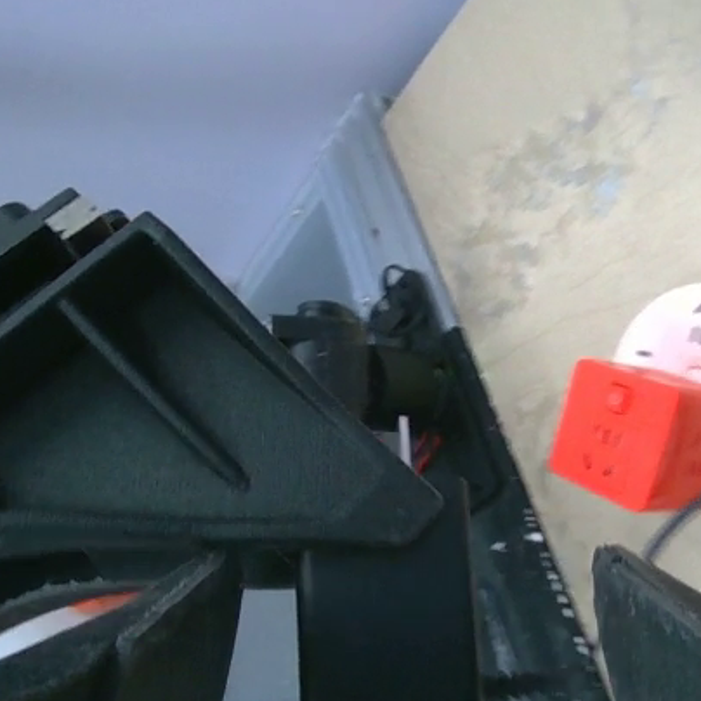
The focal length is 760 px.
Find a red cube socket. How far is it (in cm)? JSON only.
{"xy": [646, 422], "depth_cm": 33.7}
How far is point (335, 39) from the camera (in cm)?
62.3
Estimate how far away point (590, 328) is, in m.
0.47
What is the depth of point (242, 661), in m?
0.77
